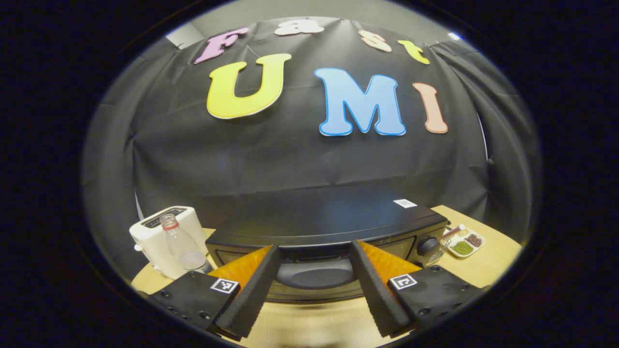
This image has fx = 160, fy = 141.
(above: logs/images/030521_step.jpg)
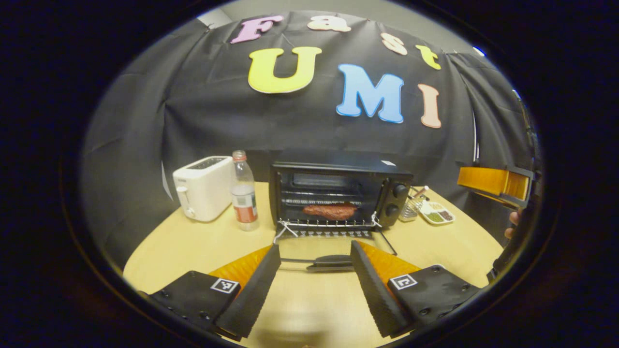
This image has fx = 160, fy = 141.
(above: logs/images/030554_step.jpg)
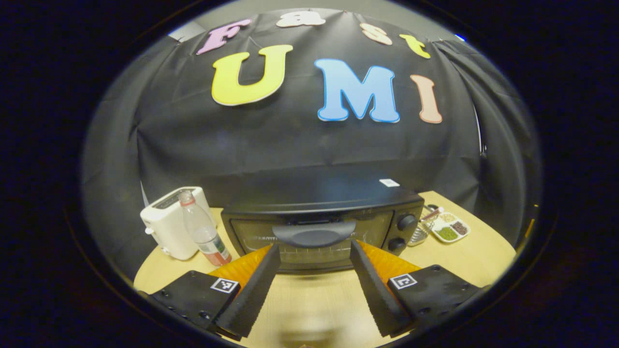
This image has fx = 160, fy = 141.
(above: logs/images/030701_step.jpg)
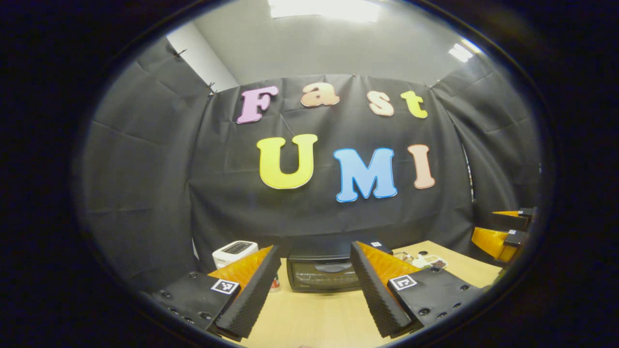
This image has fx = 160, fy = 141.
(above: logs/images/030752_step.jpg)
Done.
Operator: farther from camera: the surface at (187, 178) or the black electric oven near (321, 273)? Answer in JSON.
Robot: {"result": "surface at (187, 178)"}
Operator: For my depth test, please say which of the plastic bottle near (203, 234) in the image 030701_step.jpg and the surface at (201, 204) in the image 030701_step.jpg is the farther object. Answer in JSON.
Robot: {"result": "surface at (201, 204) in the image 030701_step.jpg"}
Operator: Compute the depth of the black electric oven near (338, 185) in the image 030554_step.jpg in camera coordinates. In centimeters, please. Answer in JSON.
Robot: {"result_cm": 59.9}
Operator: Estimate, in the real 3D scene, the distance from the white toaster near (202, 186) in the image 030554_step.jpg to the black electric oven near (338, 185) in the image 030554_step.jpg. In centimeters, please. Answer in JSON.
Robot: {"result_cm": 47.9}
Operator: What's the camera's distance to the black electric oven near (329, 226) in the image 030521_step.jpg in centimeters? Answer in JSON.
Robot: {"result_cm": 18.7}
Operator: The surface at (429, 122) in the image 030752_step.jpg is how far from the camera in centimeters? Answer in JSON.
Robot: {"result_cm": 89.1}
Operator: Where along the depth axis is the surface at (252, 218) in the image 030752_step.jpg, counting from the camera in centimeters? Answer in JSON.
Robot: {"result_cm": 81.8}
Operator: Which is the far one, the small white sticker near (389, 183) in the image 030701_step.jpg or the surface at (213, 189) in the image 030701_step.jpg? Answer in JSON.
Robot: {"result": "surface at (213, 189) in the image 030701_step.jpg"}
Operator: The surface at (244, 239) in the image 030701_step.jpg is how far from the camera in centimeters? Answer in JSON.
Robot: {"result_cm": 21.6}
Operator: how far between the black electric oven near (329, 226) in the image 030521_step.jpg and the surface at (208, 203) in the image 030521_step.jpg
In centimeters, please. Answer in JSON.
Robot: {"result_cm": 51.2}
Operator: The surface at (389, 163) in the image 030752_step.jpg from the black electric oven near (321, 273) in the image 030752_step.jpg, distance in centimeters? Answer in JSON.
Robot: {"result_cm": 77.0}
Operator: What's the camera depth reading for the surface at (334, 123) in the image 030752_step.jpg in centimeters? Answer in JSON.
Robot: {"result_cm": 90.9}
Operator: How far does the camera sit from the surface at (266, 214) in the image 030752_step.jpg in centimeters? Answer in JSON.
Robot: {"result_cm": 82.3}
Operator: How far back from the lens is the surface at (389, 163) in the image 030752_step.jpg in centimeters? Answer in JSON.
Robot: {"result_cm": 84.6}
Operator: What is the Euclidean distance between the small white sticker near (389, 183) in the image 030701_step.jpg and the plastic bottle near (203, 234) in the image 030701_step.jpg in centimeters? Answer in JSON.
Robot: {"result_cm": 39.9}
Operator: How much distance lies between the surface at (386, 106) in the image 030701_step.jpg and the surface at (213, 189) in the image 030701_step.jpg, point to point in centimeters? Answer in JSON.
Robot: {"result_cm": 87.2}
